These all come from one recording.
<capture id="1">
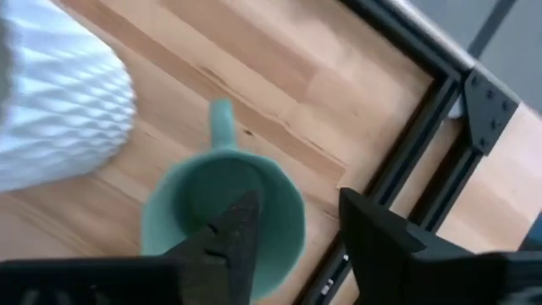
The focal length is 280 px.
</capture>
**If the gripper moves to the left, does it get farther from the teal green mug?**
no

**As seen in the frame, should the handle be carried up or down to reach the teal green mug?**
down

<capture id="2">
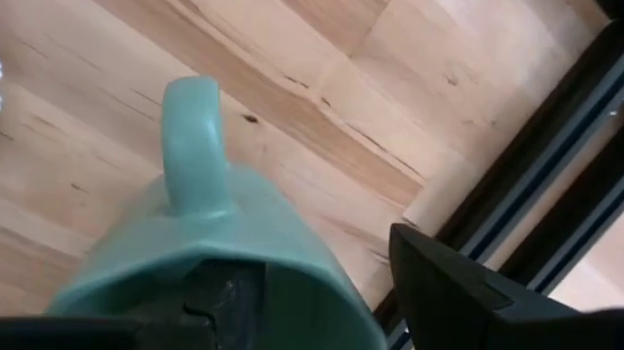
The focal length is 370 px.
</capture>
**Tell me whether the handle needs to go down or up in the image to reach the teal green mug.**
down

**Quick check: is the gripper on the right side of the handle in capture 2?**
yes

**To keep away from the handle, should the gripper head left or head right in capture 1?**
right

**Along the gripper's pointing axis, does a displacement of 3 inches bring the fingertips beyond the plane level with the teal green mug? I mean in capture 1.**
no

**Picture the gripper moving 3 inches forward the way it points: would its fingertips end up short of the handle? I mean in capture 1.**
yes

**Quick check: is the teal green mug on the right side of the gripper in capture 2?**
no

